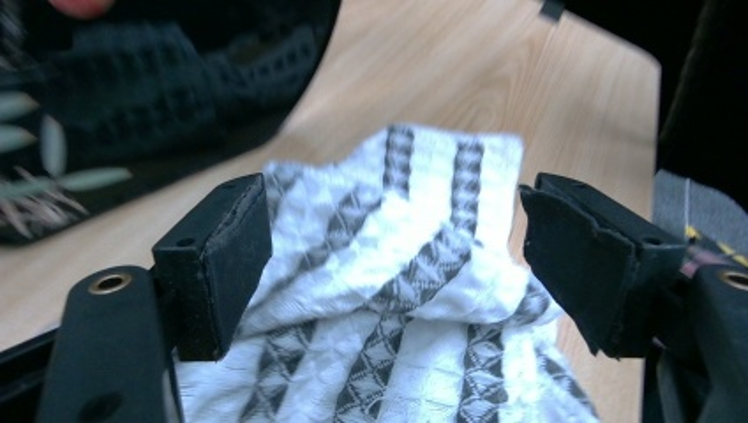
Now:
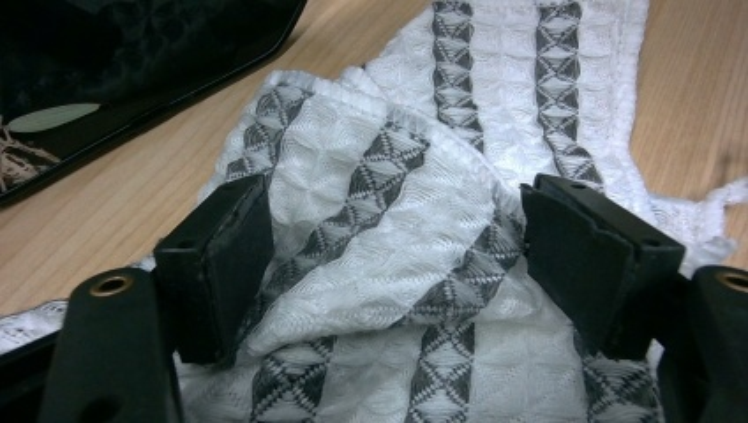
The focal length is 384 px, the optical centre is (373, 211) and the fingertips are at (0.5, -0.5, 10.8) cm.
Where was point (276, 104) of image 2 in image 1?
[275, 184]
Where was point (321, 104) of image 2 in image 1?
[309, 181]
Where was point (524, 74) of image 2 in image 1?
[445, 186]
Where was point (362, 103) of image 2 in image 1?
[338, 180]
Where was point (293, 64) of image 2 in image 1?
[281, 154]
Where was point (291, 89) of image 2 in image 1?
[286, 172]
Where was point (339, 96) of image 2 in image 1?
[322, 177]
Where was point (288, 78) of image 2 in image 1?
[283, 165]
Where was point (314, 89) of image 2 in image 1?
[303, 172]
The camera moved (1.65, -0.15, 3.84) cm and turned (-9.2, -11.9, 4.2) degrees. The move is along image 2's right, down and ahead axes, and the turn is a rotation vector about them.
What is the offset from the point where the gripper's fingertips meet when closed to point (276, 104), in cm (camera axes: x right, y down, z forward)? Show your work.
Match in image 1: (275, 184)
Lens distortion: small
Corrected for the turn = (275, 184) rotated by (9.2, 11.9, -4.2) degrees = (352, 127)
Parallax in x = 352 - 276 = 76 px
Pixels from centre = 352 - 373 = -21 px
Depth = (focal length * move right - pixels from centre * move ahead) / parallax = (384 * 1.65 - (-21) * 3.84) / 76 = (633.6 - (-80.64)) / 76 = 714.24 / 76 = 9.4 cm
Right of the camera = (x - centre x) * depth / focal length = (276 - 373) * 9.4 / 384 = -2.4 cm
Down from the camera = (y - centre y) * depth / focal length = (104 - 211) * 9.4 / 384 = -2.6 cm
From the fingertips = (right, down, depth) - fingertips = (-2.4, -2.6, 9.4) - (0.5, -0.5, 10.8) = (-2.9, -2.1, -1.4) cm
Between the fingers? no
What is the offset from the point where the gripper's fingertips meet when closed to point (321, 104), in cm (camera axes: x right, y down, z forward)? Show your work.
Match in image 1: (309, 181)
Lens distortion: small
Corrected for the turn = (309, 181) rotated by (9.2, 11.9, -4.2) degrees = (385, 120)
Parallax in x = 385 - 321 = 64 px
Pixels from centre = 385 - 373 = 12 px
Depth = (focal length * move right - pixels from centre * move ahead) / parallax = (384 * 1.65 - 12 * 3.84) / 64 = (633.6 - 46.08) / 64 = 587.52 / 64 = 9.2 cm
Right of the camera = (x - centre x) * depth / focal length = (321 - 373) * 9.2 / 384 = -1.2 cm
Down from the camera = (y - centre y) * depth / focal length = (104 - 211) * 9.2 / 384 = -2.6 cm
From the fingertips = (right, down, depth) - fingertips = (-1.2, -2.6, 9.2) - (0.5, -0.5, 10.8) = (-1.7, -2.1, -1.6) cm
Between the fingers? no
